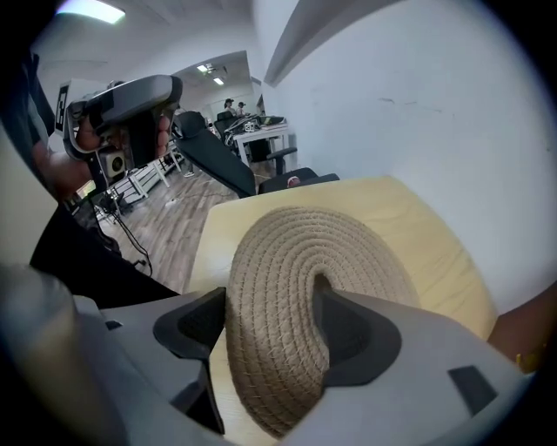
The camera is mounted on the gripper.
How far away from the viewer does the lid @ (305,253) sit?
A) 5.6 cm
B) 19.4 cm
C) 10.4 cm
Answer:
C
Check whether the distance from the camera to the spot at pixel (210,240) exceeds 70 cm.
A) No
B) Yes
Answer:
A
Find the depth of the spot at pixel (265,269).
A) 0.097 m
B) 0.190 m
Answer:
A
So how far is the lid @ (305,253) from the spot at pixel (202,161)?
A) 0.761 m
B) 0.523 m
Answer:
B
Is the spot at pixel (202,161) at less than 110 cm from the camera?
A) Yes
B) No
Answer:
A
